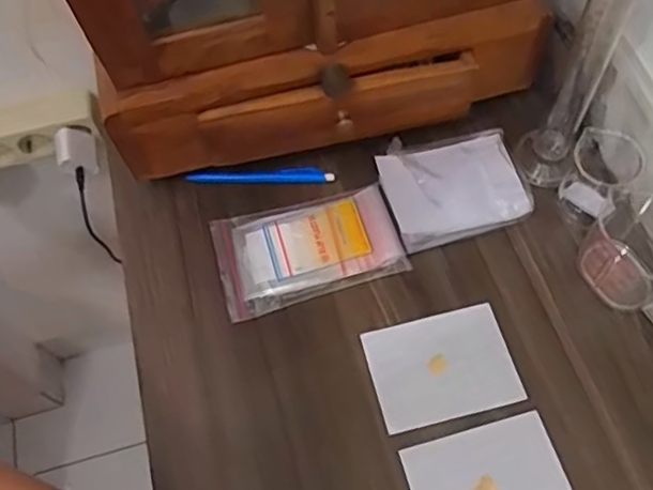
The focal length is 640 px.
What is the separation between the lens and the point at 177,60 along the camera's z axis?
0.50m

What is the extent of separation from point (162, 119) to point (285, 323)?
0.20 meters

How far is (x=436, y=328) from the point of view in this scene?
1.736 ft

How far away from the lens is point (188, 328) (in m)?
0.54

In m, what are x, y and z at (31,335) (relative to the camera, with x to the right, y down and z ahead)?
(-0.544, 0.167, 1.188)

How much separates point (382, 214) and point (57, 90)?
39.2cm

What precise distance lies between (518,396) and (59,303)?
87.5cm

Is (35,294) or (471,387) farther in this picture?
(35,294)

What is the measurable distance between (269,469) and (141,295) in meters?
0.18

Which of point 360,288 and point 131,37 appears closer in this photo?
point 131,37

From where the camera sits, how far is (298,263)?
1.808 ft

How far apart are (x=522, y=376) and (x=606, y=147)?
0.722 ft

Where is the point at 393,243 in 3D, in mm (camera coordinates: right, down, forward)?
(57, -1, 553)

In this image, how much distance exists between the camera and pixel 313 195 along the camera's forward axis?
1.952 feet

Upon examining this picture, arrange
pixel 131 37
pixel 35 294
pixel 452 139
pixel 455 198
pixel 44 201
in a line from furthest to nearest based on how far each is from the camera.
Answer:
1. pixel 35 294
2. pixel 44 201
3. pixel 452 139
4. pixel 455 198
5. pixel 131 37

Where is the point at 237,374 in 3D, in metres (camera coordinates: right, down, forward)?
(-0.072, 0.105, 0.520)

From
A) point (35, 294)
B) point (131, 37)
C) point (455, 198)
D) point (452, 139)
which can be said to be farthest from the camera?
point (35, 294)

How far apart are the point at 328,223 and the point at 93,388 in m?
0.97

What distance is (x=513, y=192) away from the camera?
0.54 metres

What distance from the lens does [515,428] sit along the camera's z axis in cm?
49.0

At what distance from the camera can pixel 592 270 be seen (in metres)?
0.54

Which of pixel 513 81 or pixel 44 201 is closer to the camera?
pixel 513 81

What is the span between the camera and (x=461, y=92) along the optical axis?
1.862 feet
